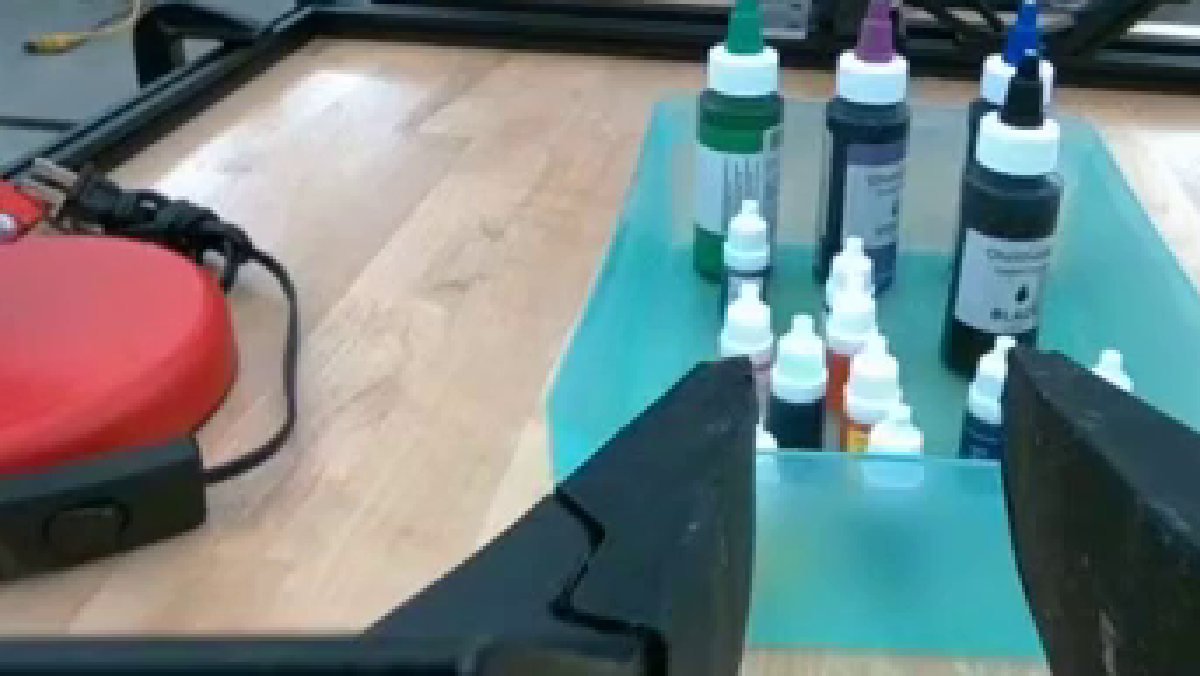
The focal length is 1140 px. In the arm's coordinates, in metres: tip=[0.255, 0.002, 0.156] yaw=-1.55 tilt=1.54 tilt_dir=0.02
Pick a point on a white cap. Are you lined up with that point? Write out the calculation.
White cap: at (799, 376)
Spot straight below the gripper: below the picture
Offset right in the picture ≈ 0.006 m
Offset up in the picture ≈ 0.214 m
Picture right, in the arm's axes = (cos(yaw), sin(yaw)) = (cos(-1.55), sin(-1.55)) = (0.021, -1.000)
Picture up, in the arm's axes = (-sin(yaw), cos(yaw)) = (1.000, 0.021)
Move = offset right × picture right + offset up × picture up = 0.006 × (0.021, -1.000) + 0.214 × (1.000, 0.021) = (0.214, -0.002) m
New position = tip + move = (0.255, 0.002) + (0.214, -0.002) = (0.469, 0.000) m
Length of the move = √(0.214² + (-0.002)²) = 0.214 m
Lined up (within 0.02 m)? 0.214 ≥ 0.02, so no
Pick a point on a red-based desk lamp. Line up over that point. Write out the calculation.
Red-based desk lamp: at (22, 352)
Spot straight below the gripper: below the picture
Offset right in the picture ≈ -0.244 m
Offset up in the picture ≈ 0.222 m
Picture right, in the arm's axes = (cos(yaw), sin(yaw)) = (cos(-1.55), sin(-1.55)) = (0.021, -1.000)
Picture up, in the arm's axes = (-sin(yaw), cos(yaw)) = (1.000, 0.021)
Move = offset right × picture right + offset up × picture up = -0.244 × (0.021, -1.000) + 0.222 × (1.000, 0.021) = (0.217, 0.249) m
New position = tip + move = (0.255, 0.002) + (0.217, 0.249) = (0.472, 0.251) m
Length of the move = √(0.217² + 0.249²) = 0.330 m
Lined up before moving (within 0.02 m)? 0.330 ≥ 0.02, so no
